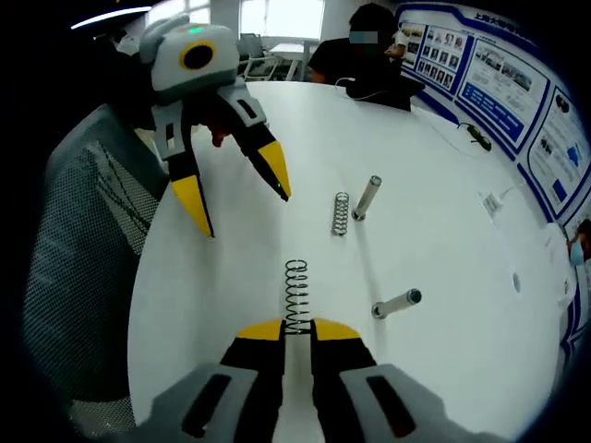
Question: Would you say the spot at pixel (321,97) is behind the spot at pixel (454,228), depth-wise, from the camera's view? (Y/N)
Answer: Y

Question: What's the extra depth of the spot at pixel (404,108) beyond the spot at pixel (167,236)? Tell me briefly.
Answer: 29.8 cm more distance.

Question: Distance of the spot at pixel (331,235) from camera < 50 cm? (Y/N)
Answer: Y

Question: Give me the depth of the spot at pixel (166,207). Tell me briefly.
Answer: Looks like 20.4 cm.

